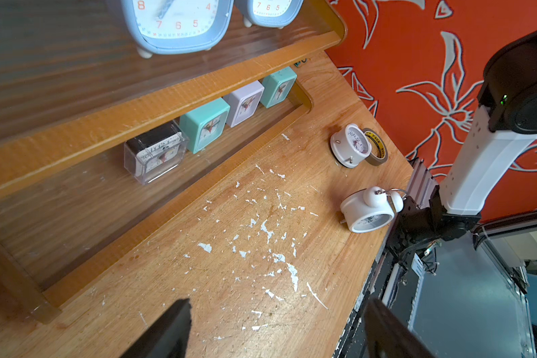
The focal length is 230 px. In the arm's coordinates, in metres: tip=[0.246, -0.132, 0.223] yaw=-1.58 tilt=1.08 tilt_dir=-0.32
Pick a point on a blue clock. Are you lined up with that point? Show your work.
Blue clock: pixel (173, 17)
Where the gripper would land if lowered straight down: (182, 316)
Offset right in the picture ≈ -0.075 m
Offset up in the picture ≈ 0.184 m
Picture right, in the arm's axes = (cos(yaw), sin(yaw)) = (cos(-1.58), sin(-1.58)) = (-0.009, -1.000)
Picture up, in the arm's axes = (-sin(yaw), cos(yaw)) = (1.000, -0.009)
Move = offset right * picture right + offset up * picture up = -0.075 * (-0.009, -1.000) + 0.184 * (1.000, -0.009) = (0.185, 0.073) m
Goal = tip + move = (0.246, -0.132) + (0.185, 0.073) = (0.431, -0.059) m
Length of the move = sqrt(0.185^2 + 0.073^2) = 0.199 m
Lined up (within 0.02 m)? 0.199 >= 0.02, so no
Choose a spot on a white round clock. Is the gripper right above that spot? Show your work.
White round clock: pixel (349, 141)
Where the gripper would land if lowered straight down: (182, 316)
Offset right in the picture ≈ 0.270 m
Offset up in the picture ≈ 0.304 m
Picture right, in the arm's axes = (cos(yaw), sin(yaw)) = (cos(-1.58), sin(-1.58)) = (-0.009, -1.000)
Picture up, in the arm's axes = (-sin(yaw), cos(yaw)) = (1.000, -0.009)
Move = offset right * picture right + offset up * picture up = 0.270 * (-0.009, -1.000) + 0.304 * (1.000, -0.009) = (0.302, -0.273) m
Goal = tip + move = (0.246, -0.132) + (0.302, -0.273) = (0.548, -0.405) m
Length of the move = sqrt(0.302^2 + (-0.273)^2) = 0.407 m
Lined up (within 0.02 m)? 0.407 >= 0.02, so no
